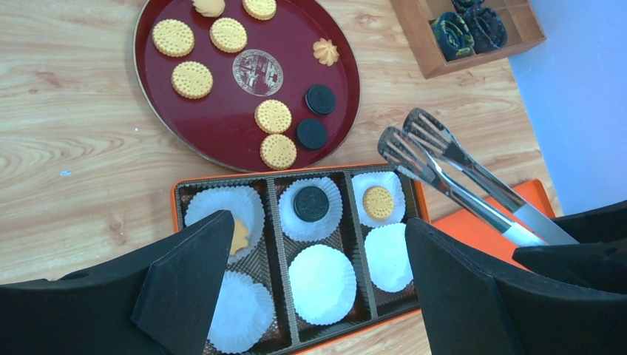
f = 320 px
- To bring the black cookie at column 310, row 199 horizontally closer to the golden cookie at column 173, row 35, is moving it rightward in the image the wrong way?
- Yes.
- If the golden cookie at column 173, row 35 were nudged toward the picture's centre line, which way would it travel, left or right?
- Right.
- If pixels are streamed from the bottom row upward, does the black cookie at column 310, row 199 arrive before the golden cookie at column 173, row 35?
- Yes.
